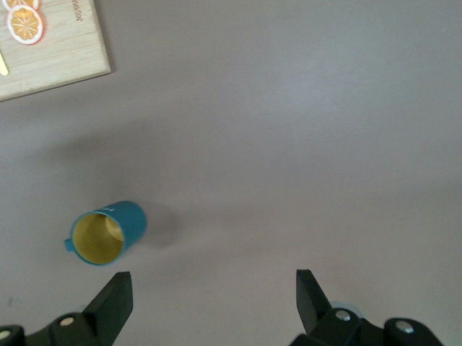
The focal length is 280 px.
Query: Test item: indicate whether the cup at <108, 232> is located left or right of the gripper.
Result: left
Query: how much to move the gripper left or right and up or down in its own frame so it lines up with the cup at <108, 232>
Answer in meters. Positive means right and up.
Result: [-0.198, -0.075]
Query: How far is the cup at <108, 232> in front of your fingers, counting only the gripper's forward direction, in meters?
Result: 0.305
